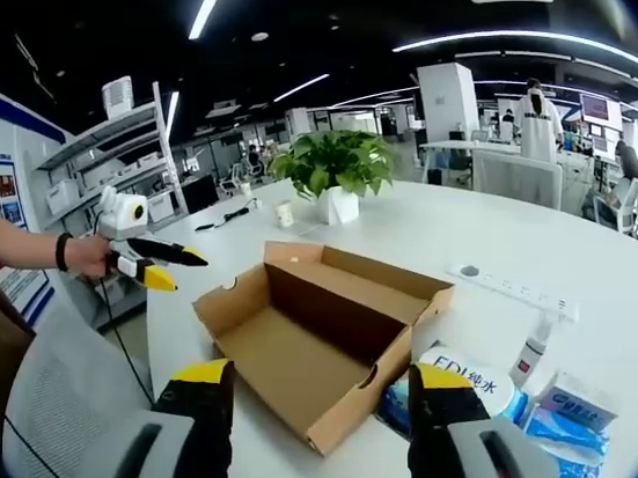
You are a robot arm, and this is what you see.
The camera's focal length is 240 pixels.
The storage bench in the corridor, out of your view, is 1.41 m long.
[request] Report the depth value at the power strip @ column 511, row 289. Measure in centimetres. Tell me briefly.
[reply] Maybe 34 cm.
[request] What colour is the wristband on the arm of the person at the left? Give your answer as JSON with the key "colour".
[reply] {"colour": "black"}
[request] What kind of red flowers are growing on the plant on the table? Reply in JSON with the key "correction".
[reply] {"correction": "The plant on the table has no red flowers to be seen, only green leaves."}
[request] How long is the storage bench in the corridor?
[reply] The storage bench in the corridor is 1.41 m long.
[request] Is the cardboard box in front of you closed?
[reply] No, the cardboard box is open.
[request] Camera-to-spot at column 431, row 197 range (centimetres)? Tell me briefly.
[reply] Its depth is about 88 cm.
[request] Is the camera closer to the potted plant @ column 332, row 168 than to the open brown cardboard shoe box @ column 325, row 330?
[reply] No
